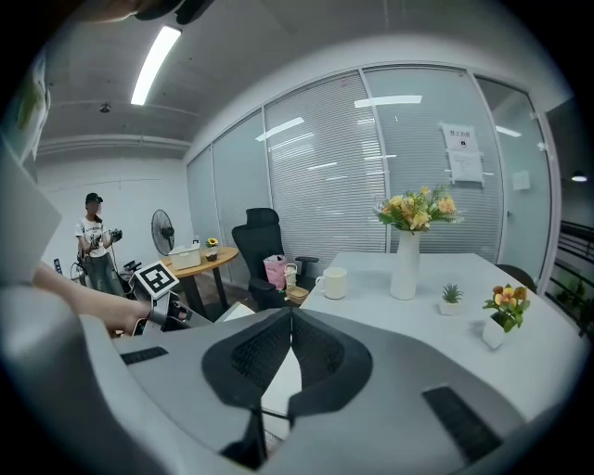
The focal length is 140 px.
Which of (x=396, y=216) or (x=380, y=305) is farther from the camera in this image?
(x=380, y=305)

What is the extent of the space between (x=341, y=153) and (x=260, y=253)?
1.112 m

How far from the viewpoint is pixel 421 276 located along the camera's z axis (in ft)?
1.602

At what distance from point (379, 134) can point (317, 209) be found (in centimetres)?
81.6

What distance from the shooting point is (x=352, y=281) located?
56.8cm

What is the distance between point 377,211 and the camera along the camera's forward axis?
0.399 meters

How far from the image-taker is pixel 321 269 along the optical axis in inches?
52.97

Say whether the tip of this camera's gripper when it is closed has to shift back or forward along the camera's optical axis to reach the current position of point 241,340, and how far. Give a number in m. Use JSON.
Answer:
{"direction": "back", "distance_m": 0.047}

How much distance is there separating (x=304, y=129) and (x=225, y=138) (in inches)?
49.41

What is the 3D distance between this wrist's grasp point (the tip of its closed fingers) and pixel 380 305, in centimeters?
43.1

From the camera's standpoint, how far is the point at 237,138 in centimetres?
153.2

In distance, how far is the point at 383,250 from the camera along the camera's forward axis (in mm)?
1036

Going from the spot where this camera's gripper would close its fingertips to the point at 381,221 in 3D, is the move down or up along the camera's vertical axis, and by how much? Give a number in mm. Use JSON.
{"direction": "up", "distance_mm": 119}

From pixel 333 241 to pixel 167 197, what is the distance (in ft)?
10.507

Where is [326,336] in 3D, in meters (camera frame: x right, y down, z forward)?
(0.018, 0.054, 0.069)

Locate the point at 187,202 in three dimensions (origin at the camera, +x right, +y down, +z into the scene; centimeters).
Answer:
(-228.2, -80.6, 253.5)

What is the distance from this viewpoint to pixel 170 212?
2260mm

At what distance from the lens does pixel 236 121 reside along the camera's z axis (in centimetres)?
145.1

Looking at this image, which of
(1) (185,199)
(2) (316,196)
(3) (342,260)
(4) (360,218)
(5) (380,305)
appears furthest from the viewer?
(1) (185,199)

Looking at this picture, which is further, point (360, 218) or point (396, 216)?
point (360, 218)

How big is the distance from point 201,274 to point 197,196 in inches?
68.51

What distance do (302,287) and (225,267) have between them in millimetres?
1699

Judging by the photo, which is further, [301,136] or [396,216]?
[301,136]

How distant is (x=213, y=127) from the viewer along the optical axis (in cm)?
174.5

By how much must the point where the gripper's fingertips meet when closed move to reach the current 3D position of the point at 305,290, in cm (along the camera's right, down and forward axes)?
(9.1, 32.0, 88.7)

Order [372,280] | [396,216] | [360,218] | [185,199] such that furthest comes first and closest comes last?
[185,199] → [360,218] → [372,280] → [396,216]

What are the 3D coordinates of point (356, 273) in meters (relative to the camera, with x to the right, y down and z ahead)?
(0.303, 0.161, 0.638)
